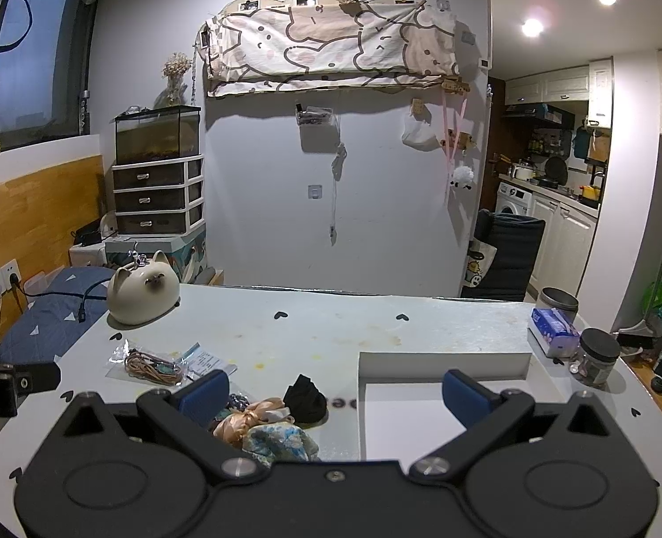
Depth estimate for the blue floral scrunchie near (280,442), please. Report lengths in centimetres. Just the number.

32

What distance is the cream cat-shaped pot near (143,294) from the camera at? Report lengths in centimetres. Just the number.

60

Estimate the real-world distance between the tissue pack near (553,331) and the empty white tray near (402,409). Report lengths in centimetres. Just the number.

37

